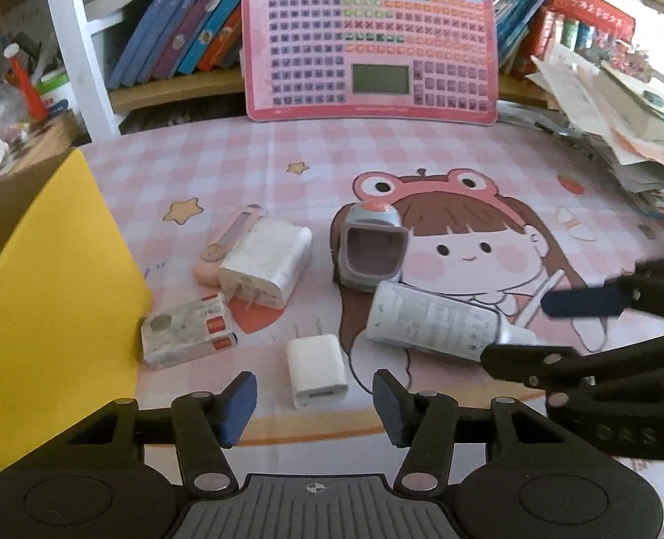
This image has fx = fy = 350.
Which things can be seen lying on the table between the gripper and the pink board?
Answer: Two white plug chargers, a white bottle, a small box, a grey-windowed object and a pinkish object
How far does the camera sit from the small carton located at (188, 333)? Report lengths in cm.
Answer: Roughly 18.6 cm.
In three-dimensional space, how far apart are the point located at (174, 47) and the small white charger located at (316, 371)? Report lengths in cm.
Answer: Roughly 47.9 cm.
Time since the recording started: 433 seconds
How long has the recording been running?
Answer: 433 seconds
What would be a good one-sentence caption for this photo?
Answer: A black robot gripper reaches toward chargers, a bottle and other small items on a pink checked table covering with a cartoon girl.
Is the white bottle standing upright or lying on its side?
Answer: Lying on its side
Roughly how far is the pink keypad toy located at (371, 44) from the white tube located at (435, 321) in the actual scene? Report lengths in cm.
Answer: Roughly 34.5 cm.
